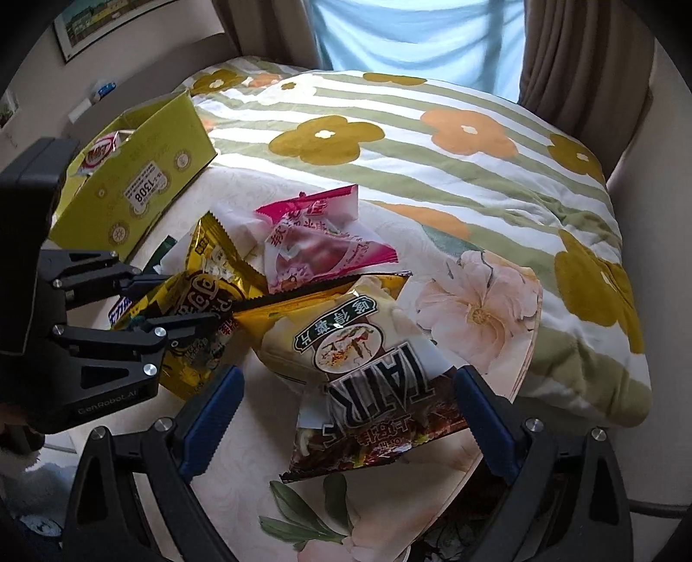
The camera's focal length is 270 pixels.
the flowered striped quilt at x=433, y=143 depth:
55 cm
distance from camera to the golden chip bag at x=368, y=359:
11 cm
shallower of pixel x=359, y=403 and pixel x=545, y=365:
Pixel x=359, y=403
